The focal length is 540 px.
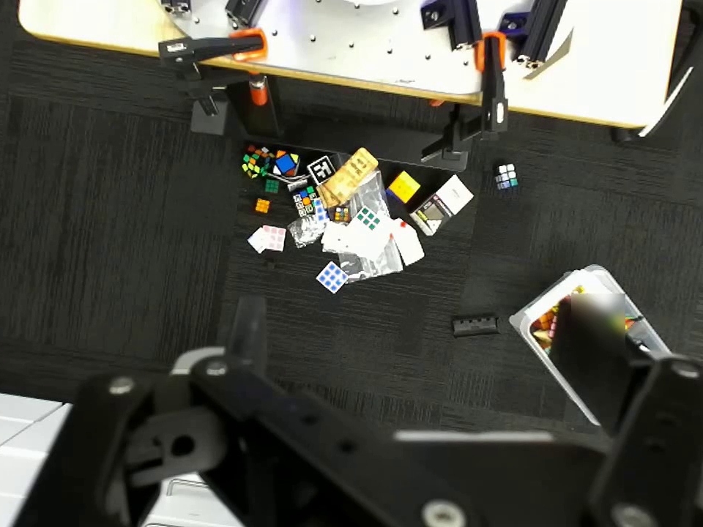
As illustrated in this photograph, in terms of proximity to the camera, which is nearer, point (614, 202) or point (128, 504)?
point (128, 504)

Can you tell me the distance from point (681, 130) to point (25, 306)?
1.81 meters

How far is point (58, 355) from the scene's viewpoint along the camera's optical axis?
1.39 meters

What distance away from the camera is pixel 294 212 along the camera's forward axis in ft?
4.65

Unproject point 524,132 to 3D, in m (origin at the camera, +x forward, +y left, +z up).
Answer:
(1.468, -0.456, 0.349)

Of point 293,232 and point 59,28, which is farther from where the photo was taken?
point 293,232

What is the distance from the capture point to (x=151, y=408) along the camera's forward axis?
4.14 inches

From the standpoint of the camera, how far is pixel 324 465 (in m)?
0.08

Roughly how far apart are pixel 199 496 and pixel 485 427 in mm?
842

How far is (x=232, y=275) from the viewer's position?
141.8 centimetres

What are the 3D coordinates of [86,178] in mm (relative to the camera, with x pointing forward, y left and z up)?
(1369, 700, 225)

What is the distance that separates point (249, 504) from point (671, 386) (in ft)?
0.29

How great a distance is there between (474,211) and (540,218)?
0.587 feet

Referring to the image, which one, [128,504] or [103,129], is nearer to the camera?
[128,504]

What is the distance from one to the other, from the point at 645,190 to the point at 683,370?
157.0 cm

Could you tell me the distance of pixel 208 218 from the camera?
1.40 meters

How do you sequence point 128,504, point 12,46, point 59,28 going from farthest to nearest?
point 12,46
point 59,28
point 128,504

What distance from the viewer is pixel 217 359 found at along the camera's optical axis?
0.12 m

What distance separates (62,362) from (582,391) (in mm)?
1514

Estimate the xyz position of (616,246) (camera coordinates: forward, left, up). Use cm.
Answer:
(150.7, -71.1, 4.6)

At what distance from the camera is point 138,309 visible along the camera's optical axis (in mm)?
1400

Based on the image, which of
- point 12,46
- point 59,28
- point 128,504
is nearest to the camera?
point 128,504

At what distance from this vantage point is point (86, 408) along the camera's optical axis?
0.10m
